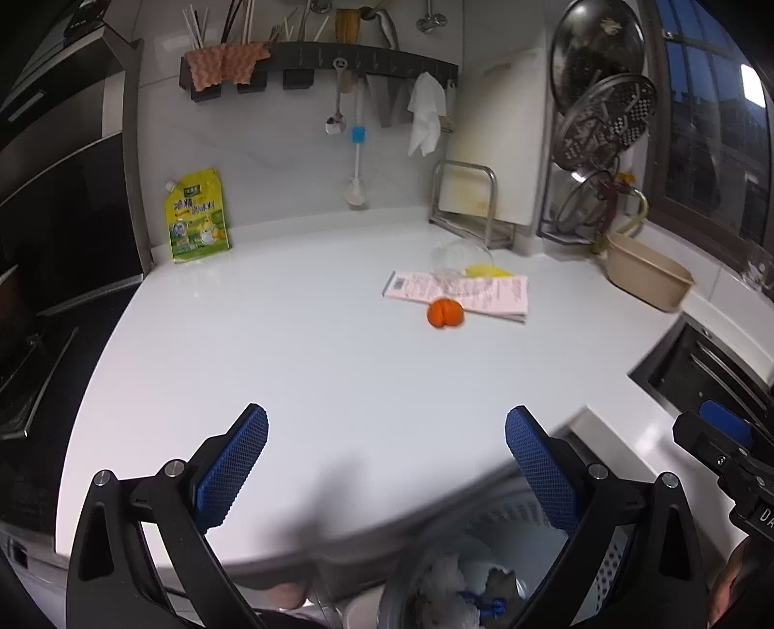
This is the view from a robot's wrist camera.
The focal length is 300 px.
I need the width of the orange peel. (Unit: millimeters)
43 mm

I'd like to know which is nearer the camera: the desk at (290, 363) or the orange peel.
the desk

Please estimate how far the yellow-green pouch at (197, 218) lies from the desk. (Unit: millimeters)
432 mm

